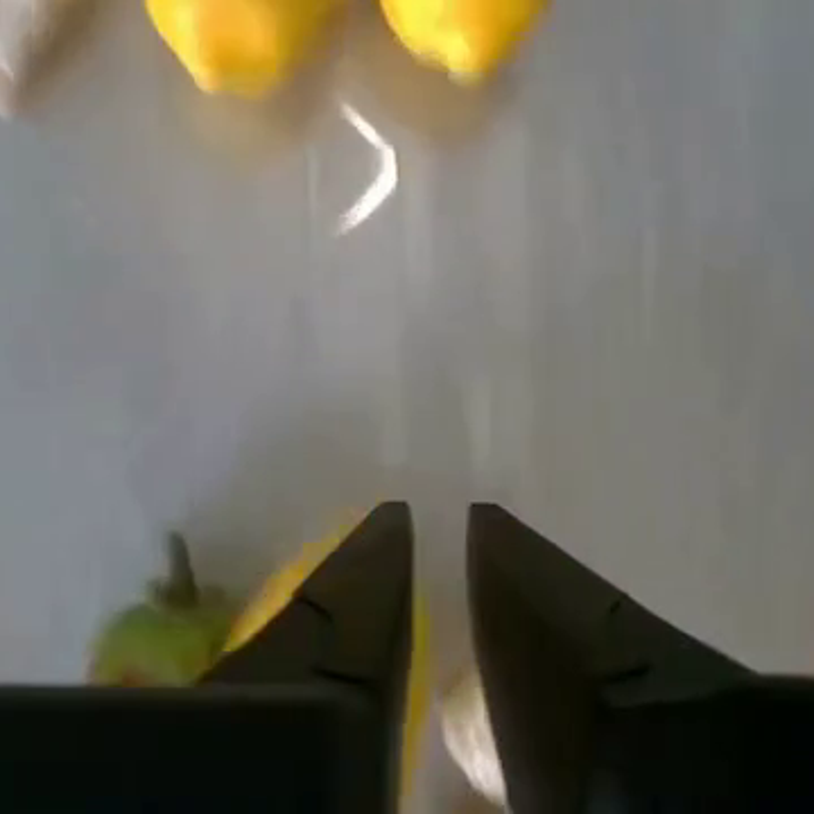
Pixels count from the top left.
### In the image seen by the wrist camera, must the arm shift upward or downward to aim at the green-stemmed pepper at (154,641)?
down

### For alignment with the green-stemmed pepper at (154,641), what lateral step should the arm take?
left by 0.059 metres

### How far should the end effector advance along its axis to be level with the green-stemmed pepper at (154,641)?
0.036 metres

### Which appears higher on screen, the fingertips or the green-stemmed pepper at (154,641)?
the fingertips

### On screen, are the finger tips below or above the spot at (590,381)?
below

